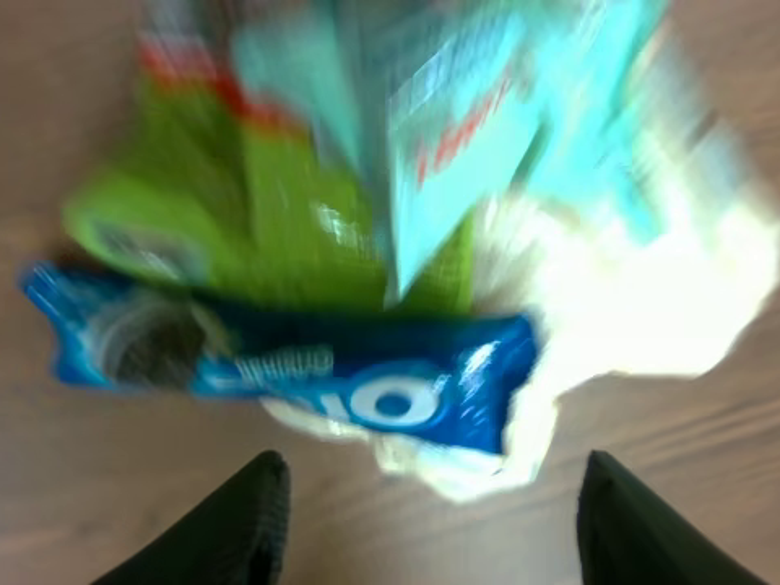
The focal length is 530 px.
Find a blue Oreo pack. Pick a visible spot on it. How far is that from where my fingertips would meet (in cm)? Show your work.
Where the fingertips would meet: at (421, 481), depth ≈ 9.5 cm
Blue Oreo pack: at (418, 379), depth ≈ 16.9 cm
Ahead = object depth - fingertip depth = 16.9 - 9.5 = 7.4 cm
Right of the fingertips ≈ -0.2 cm
Down from the fingertips ≈ -0.7 cm
Distance = √(ahead² + right² + down²) = √(7.4² + (-0.2)² + (-0.7)²) = 7.4 cm
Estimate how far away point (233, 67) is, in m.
0.139
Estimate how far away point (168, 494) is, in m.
0.275
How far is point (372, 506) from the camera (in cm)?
28.8
